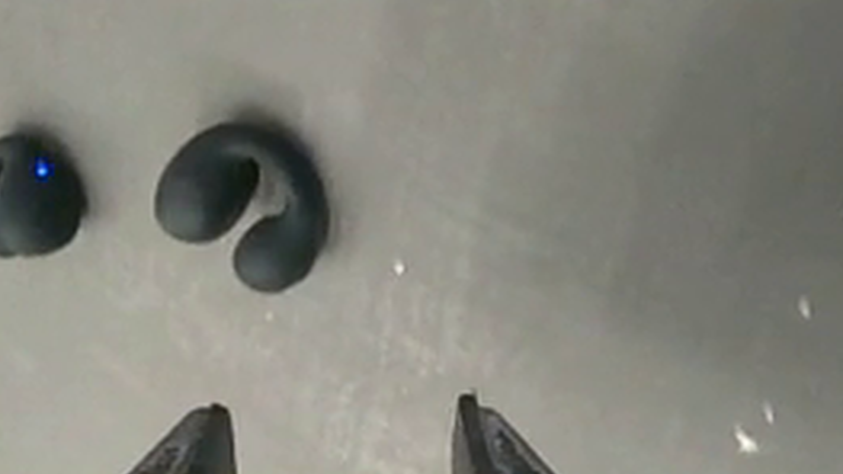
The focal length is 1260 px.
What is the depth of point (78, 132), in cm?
22.0
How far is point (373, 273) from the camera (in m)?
0.190
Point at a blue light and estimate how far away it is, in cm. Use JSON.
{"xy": [40, 171], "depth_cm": 22.2}
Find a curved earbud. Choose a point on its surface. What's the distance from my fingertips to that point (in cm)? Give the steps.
Where the fingertips would meet: at (343, 440), depth ~ 14.9 cm
Curved earbud: at (242, 196), depth ~ 19.3 cm
Forward = object depth - fingertip depth = 19.3 - 14.9 = 4.4 cm
Right of the fingertips ~ -1.7 cm
Down from the fingertips ~ -3.1 cm
Straight-line distance = sqrt(forward**2 + right**2 + down**2) = sqrt(4.4**2 + (-1.7)**2 + (-3.1)**2) = 5.6 cm
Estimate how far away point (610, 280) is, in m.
0.163
